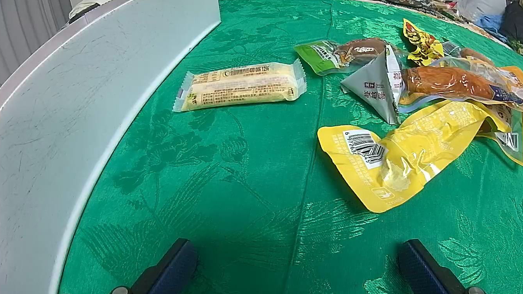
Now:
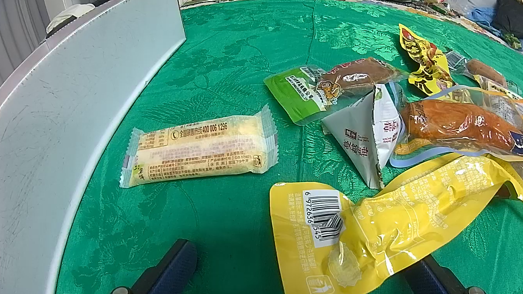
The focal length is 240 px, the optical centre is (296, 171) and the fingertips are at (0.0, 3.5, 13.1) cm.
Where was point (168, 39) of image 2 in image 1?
[208, 18]
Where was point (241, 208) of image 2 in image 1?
[276, 122]
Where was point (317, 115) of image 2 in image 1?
[333, 70]
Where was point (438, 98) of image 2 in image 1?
[430, 65]
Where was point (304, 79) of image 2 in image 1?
[324, 47]
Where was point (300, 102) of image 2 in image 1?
[321, 61]
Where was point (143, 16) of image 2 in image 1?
out of view
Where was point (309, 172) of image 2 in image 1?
[328, 104]
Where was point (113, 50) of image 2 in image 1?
[169, 16]
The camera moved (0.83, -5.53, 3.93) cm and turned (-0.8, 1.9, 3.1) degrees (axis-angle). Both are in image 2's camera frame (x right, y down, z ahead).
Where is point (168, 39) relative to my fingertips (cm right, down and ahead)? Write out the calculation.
In image 1: (208, 18)
Lens distortion: too large to triangulate
Estimated depth: about 22.9 cm
Right of the camera: about -15.6 cm
Down from the camera: about -16.1 cm
From the fingertips = (right, down, depth) - fingertips = (-15.6, -16.1, 22.9) - (0.0, 3.5, 13.1) = (-15.6, -19.6, 9.8) cm
Between the fingers? no
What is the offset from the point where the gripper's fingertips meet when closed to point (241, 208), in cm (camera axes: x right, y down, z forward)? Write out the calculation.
In image 1: (276, 122)
Lens distortion: small
Without the rotation = (276, 122) rotated by (0.8, -1.9, -3.1) degrees = (265, 120)
Shift in y = 120 - 208 = -88 px
Pixels from centre = 120 - 171 = -51 px
Depth = (focal length * move down - pixels from centre * move ahead) / shift = (240 * (-5.53) - (-51) * 3.93) / (-88) = (-1327.2 - (-200.43)) / (-88) = -1126.77 / (-88) = 12.8 cm
Right of the camera = (x - centre x) * depth / focal length = (241 - 296) * 12.8 / 240 = -2.9 cm
Down from the camera = (y - centre y) * depth / focal length = (208 - 171) * 12.8 / 240 = 2.0 cm
From the fingertips = (right, down, depth) - fingertips = (-2.9, 2.0, 12.8) - (0.0, 3.5, 13.1) = (-2.9, -1.5, -0.3) cm
Between the fingers? maybe
